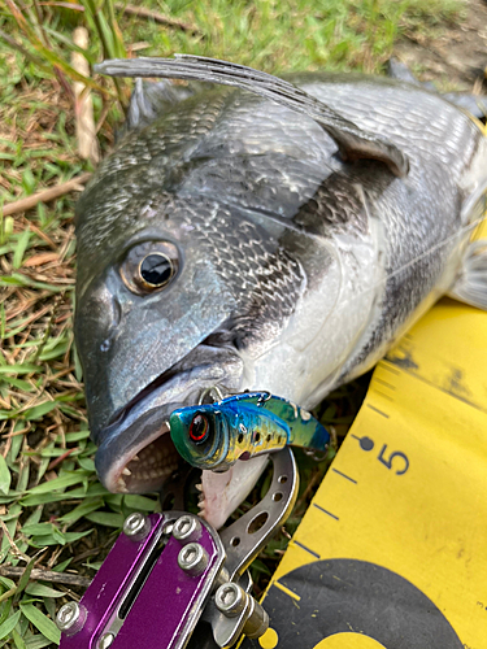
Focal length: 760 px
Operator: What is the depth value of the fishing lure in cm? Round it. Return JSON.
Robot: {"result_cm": 19}
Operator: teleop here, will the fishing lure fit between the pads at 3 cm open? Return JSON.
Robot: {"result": true}
